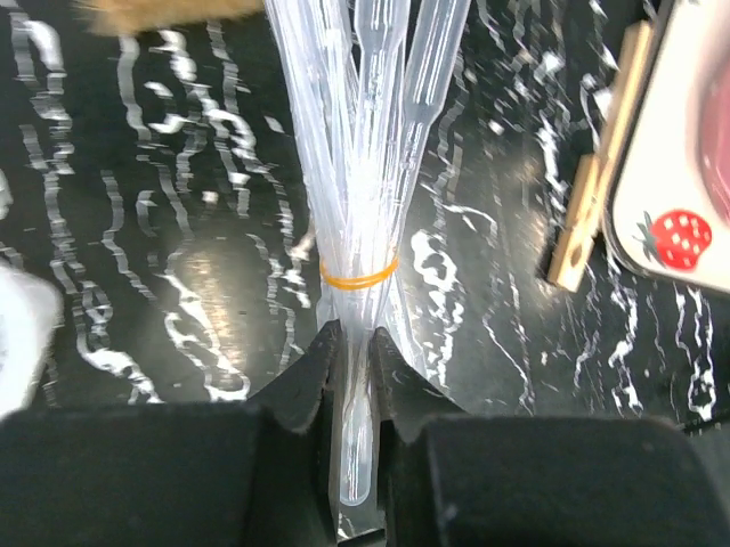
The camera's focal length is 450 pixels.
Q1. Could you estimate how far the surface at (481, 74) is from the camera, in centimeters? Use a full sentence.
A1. In this image, the depth of the surface at (481, 74) is roughly 28.6 cm.

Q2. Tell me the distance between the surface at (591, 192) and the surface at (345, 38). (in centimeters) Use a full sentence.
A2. From the surface at (591, 192) to the surface at (345, 38) it is 24.6 cm.

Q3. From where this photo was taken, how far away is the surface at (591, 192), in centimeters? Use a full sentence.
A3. The range from the camera to the surface at (591, 192) is 29.3 cm.

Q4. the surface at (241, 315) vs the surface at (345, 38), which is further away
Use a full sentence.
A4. Ranking the surface at (241, 315) and the surface at (345, 38) by depth, the farther comes out as the surface at (241, 315).

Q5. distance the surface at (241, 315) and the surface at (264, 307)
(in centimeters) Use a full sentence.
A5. As the crow flies, the surface at (241, 315) to the surface at (264, 307) is 1.5 cm.

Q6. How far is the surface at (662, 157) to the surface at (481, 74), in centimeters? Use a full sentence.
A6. The surface at (662, 157) and the surface at (481, 74) are 14.0 cm apart.

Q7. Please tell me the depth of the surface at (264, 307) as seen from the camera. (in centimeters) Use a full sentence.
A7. The surface at (264, 307) sits 28.8 cm from the camera.

